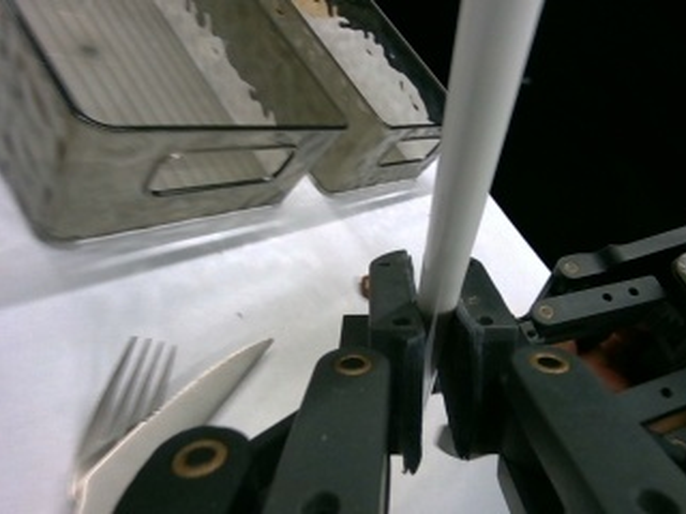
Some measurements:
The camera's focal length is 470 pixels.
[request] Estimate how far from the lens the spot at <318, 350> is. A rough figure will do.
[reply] 273mm, roughly.
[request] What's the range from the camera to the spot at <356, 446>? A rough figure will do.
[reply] Estimated at 54mm.
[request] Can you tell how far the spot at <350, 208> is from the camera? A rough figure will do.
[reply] 369mm, roughly.
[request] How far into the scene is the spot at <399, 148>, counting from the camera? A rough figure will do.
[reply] Roughly 368mm from the viewpoint.
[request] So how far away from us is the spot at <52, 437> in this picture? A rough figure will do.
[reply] Looks like 178mm.
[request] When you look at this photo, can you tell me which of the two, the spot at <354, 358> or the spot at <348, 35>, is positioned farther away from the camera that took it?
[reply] I think the spot at <348, 35>.
